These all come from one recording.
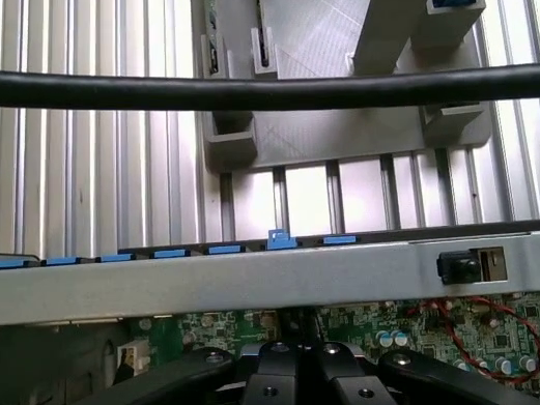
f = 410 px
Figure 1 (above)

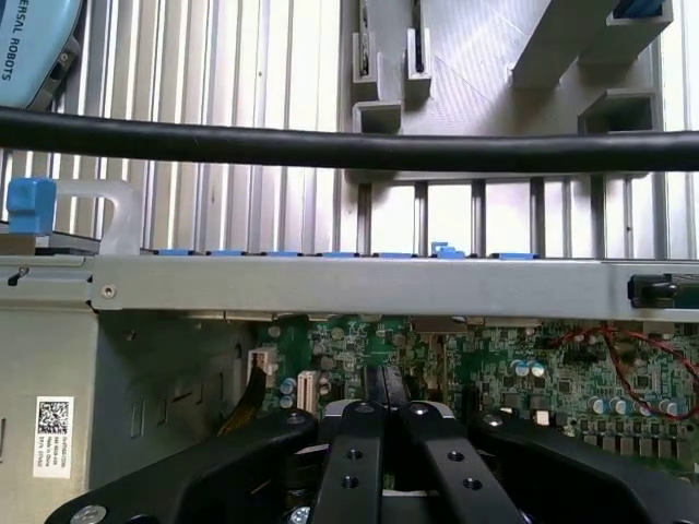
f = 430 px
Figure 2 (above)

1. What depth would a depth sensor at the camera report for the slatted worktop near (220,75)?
Around 12.5 in.
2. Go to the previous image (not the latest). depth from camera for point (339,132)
Roughly 11.8 in from the viewpoint.
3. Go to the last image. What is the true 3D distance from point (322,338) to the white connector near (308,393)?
Estimated: 1.4 in.
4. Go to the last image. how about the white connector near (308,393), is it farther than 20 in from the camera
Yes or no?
no
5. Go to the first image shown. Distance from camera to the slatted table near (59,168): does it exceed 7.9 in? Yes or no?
yes
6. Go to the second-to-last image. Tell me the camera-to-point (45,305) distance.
Point (45,305) sits about 4.8 in away.
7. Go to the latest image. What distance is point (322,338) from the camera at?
11.1 in.
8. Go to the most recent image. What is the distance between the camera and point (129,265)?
5.3 in.
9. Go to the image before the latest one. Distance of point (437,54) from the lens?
Around 12.0 in.
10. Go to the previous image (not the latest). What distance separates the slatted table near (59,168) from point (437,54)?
Straight line: 11.7 in.
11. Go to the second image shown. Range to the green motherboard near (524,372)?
It's about 10.1 in away.
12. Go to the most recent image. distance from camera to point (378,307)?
Roughly 5.0 in from the viewpoint.
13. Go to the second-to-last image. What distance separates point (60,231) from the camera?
About 11.8 in.
